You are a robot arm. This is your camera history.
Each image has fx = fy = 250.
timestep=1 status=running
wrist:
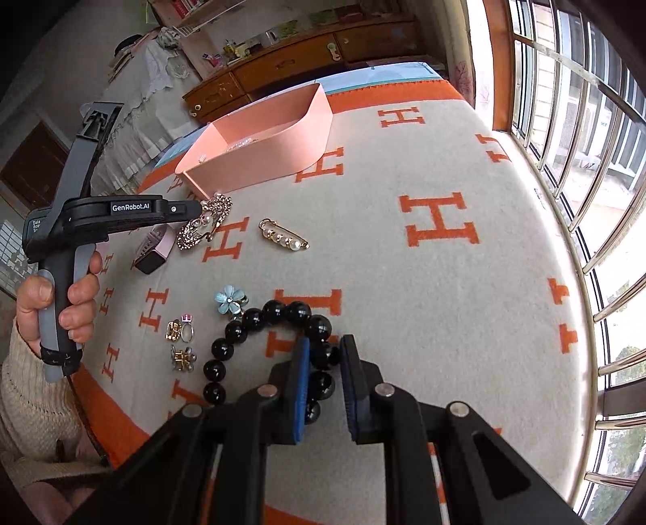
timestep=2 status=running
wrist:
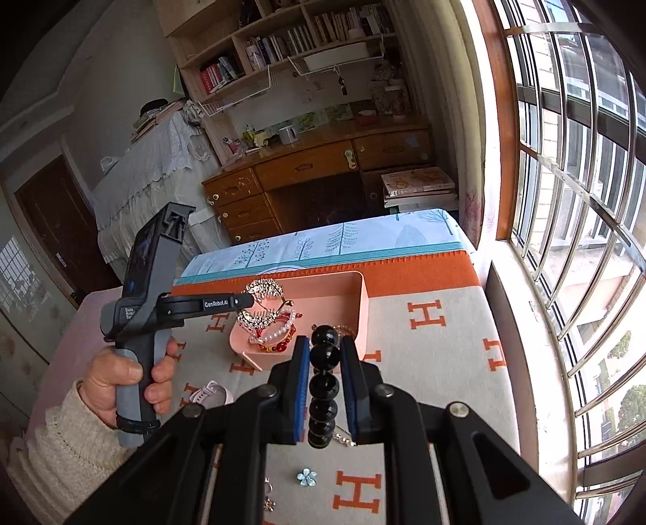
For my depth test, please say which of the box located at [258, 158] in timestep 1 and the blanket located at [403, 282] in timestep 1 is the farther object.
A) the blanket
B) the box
B
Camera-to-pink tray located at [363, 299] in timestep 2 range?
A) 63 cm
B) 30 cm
B
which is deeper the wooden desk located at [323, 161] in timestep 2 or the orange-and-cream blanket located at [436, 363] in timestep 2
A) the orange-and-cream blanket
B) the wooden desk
B
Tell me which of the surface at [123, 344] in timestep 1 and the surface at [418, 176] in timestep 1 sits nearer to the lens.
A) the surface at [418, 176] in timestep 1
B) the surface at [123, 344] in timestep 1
A
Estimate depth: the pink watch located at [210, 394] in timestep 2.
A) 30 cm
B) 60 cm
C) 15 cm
A
